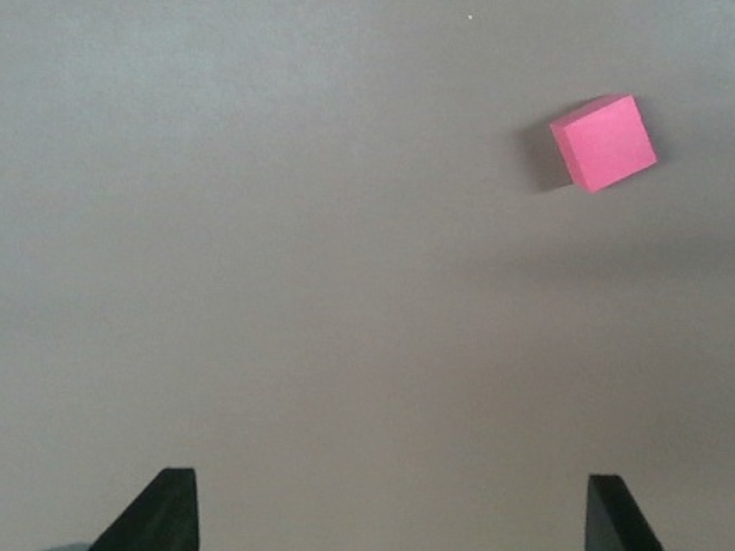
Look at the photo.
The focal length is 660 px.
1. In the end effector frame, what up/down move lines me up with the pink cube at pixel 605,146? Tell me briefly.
Move 12.1 cm up.
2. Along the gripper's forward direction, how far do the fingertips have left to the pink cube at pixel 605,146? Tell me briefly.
37.7 cm along the approach axis.
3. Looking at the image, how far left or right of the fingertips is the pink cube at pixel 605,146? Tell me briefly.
About 14.7 cm to the right, I think.
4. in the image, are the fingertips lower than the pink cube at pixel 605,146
Yes.
